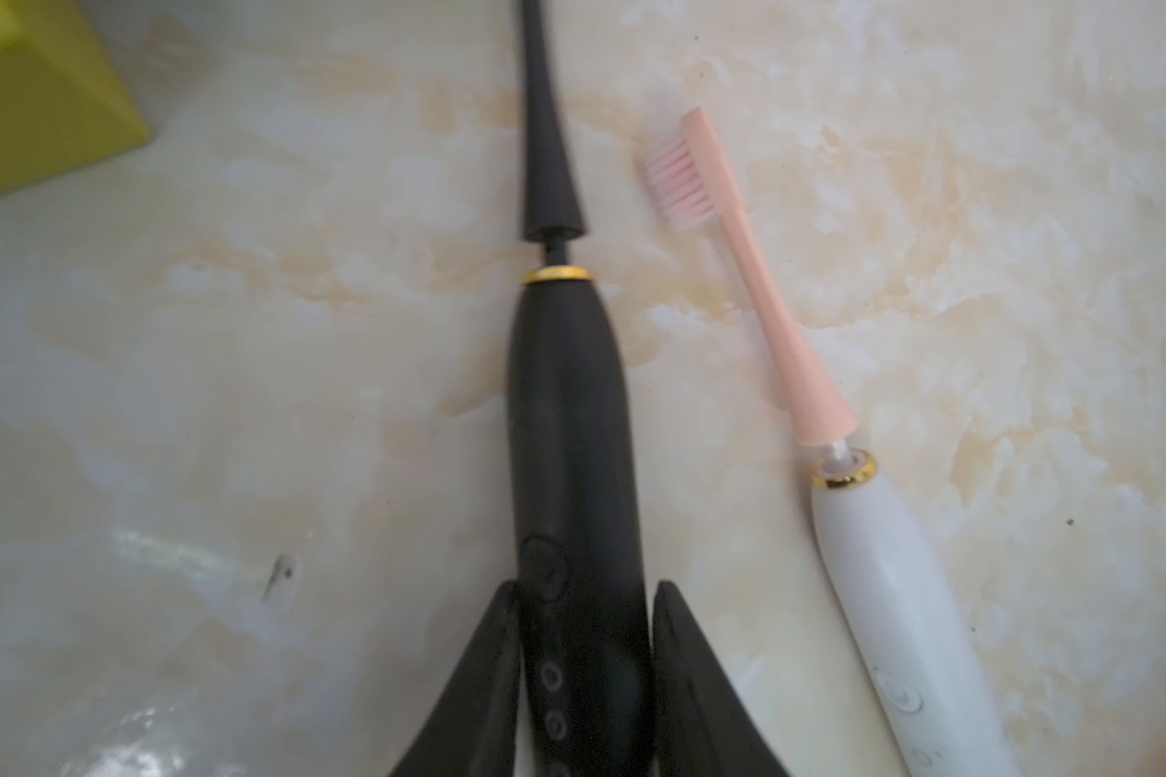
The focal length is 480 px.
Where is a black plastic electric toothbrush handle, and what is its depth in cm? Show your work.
Position in the image: (584, 612)
Edges: (516, 536), (638, 524)
Apparent size = √((638 - 516)² + (536 - 524)²) = 123 px
True size ≈ 2.0 cm
Distance from the camera = focal length · true size / apparent size = 480 · 2.0 / 123 = 7.8 cm
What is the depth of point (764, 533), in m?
0.12
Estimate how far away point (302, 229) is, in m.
0.09
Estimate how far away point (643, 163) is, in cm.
11.2
